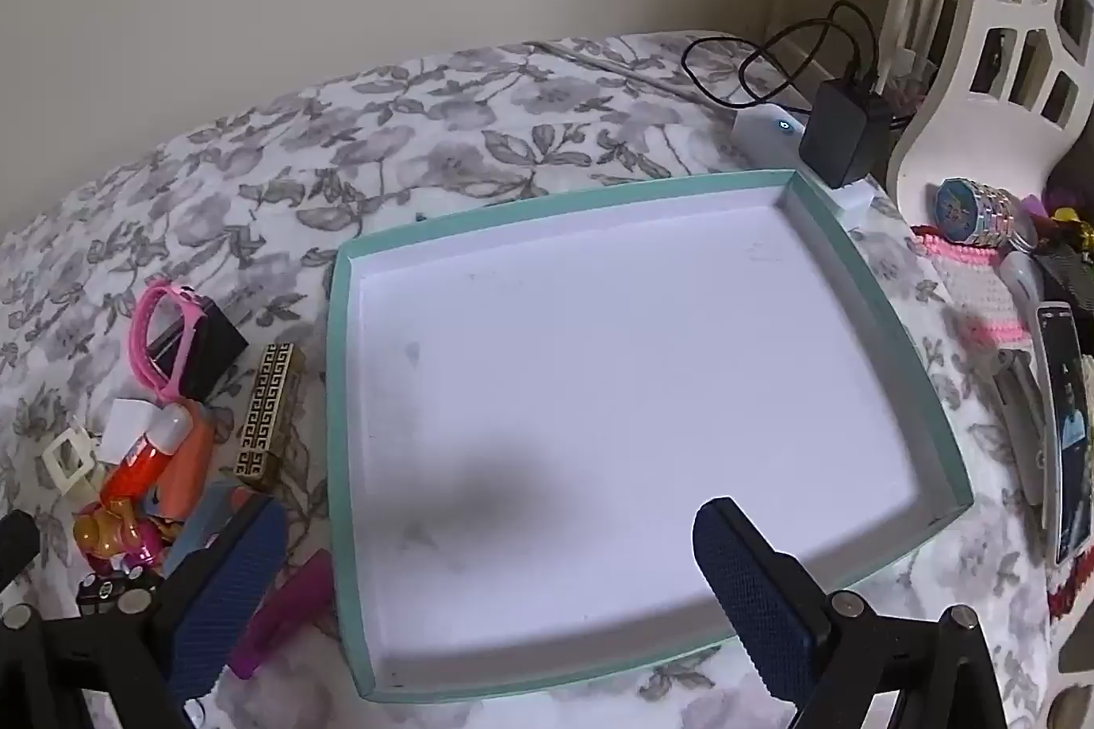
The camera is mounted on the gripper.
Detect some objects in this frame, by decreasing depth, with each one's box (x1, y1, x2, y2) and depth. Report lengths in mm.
black box: [148, 297, 247, 402]; 253 mm
gold patterned box: [235, 343, 304, 490]; 243 mm
white tray: [327, 171, 972, 701]; 233 mm
pink wristband: [126, 279, 205, 403]; 227 mm
orange plastic object: [156, 398, 215, 520]; 216 mm
black power adapter: [799, 79, 892, 189]; 214 mm
red plastic bottle: [100, 403, 193, 506]; 203 mm
magenta plastic object: [122, 516, 165, 570]; 194 mm
magenta plastic object: [226, 550, 334, 680]; 192 mm
orange plastic object: [106, 498, 143, 551]; 189 mm
orange plastic object: [73, 505, 124, 559]; 186 mm

